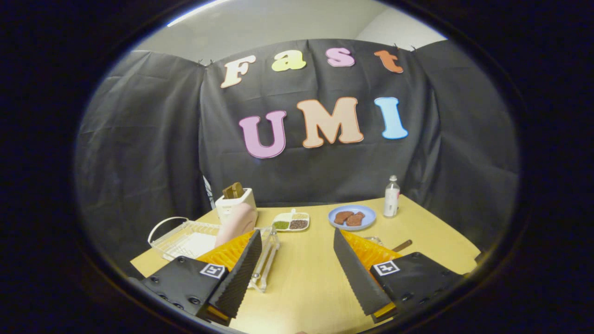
Q1. Of the spot at (285,95) and the spot at (265,270), which sits deeper in the scene?
A1. Looks like the spot at (285,95).

Q2. The spot at (354,99) closer than the spot at (184,245)? (Y/N)
A2. N

Q3. Give me the depth of the spot at (399,114).
A3. It's about 743 millimeters away.

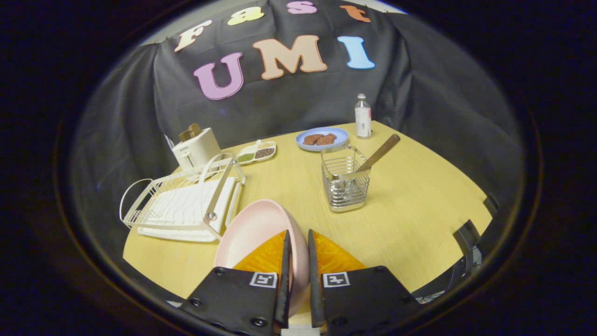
Q4. Of the spot at (244,222) and the spot at (278,116), which sits deeper in the scene?
A4. Looks like the spot at (278,116).

Q5. The spot at (231,72) closer than the spot at (246,203)? (Y/N)
A5. N

Q6. Give me the depth of the spot at (315,203).
A6. It's about 316 millimeters away.

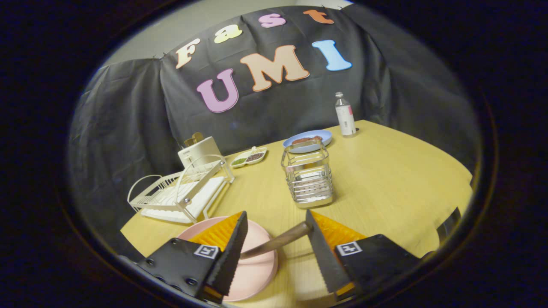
Q7. Of the spot at (217,142) and the spot at (276,206), which sits deeper in the scene?
A7. Looks like the spot at (217,142).

Q8. The spot at (303,238) closer than the spot at (289,87)? (Y/N)
A8. Y

Q9. Give me the depth of the spot at (231,113).
A9. It's about 836 millimeters away.

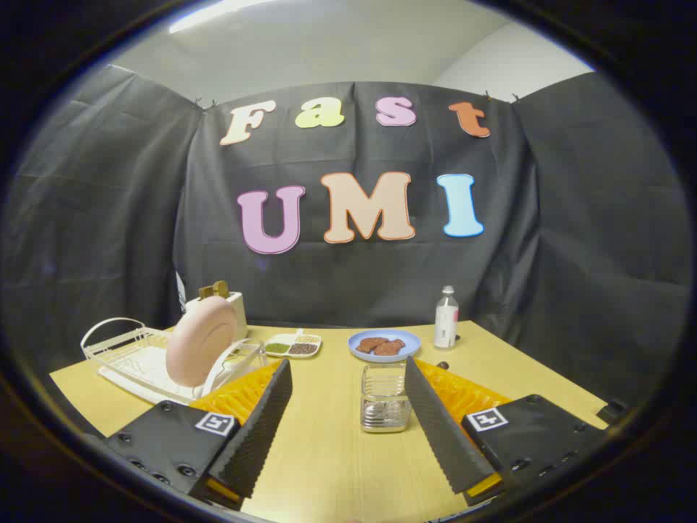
Q10. Give me the depth of the spot at (150,282).
A10. It's about 851 millimeters away.

